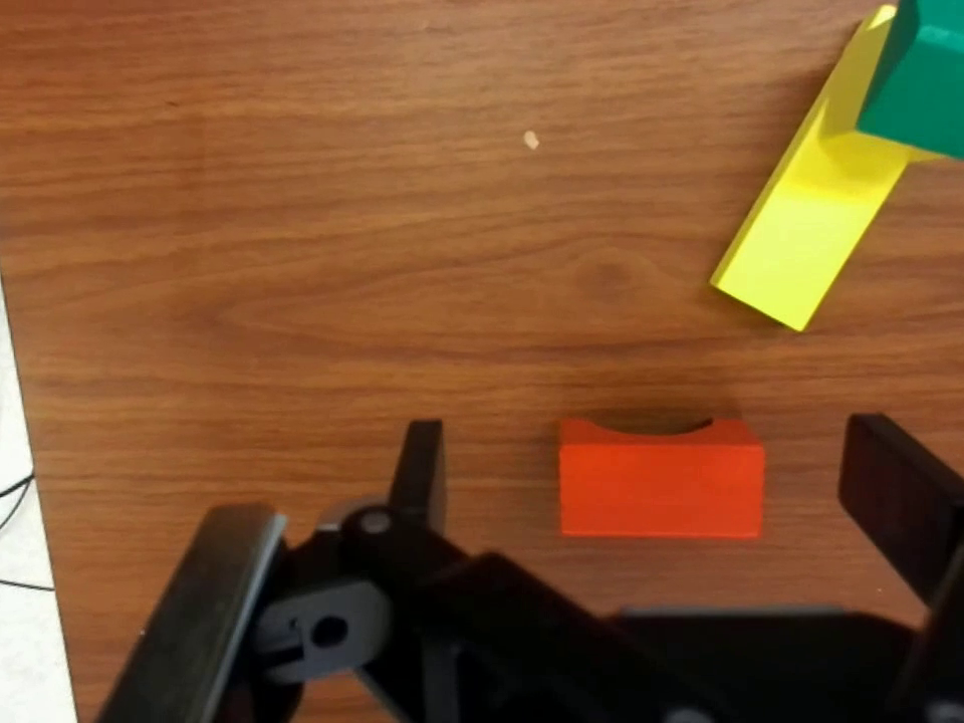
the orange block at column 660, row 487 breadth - 3 centimeters
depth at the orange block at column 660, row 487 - 22 centimeters
